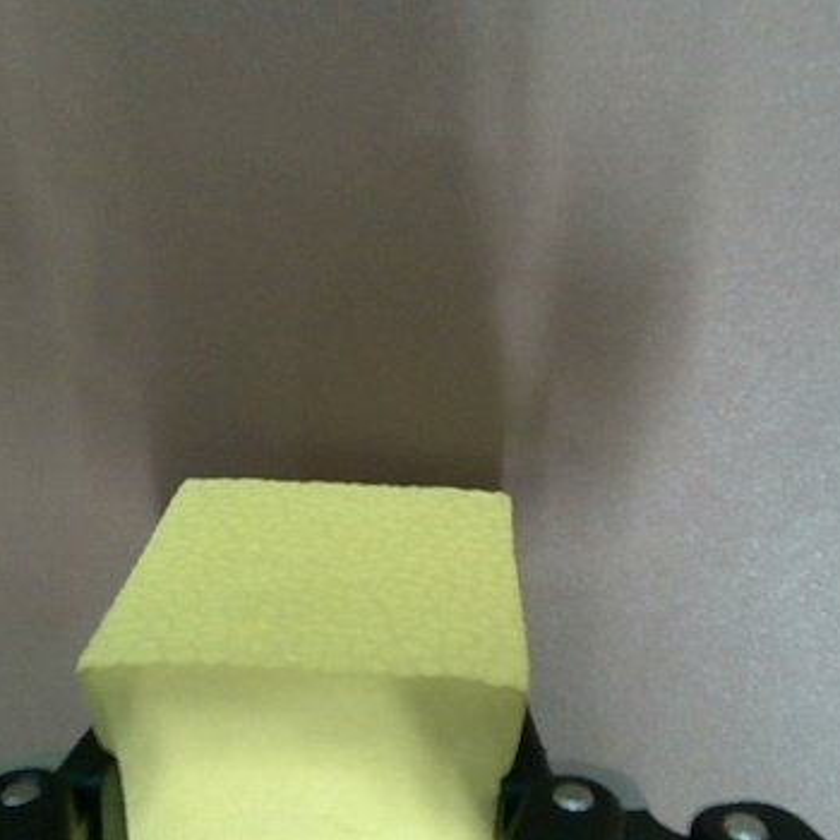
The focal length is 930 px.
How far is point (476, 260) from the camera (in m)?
0.163
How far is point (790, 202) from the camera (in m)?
0.149
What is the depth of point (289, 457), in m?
0.183
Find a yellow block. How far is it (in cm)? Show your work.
Pixel: (306, 663)
Edge pixels: (97, 718), (522, 718)
Size in pixels = 522 - 97 = 425 px
Physical size: about 5.5 cm
Distance = focal length * physical size / size in pixels = 930 * 5.5 / 425 = 12.0 cm
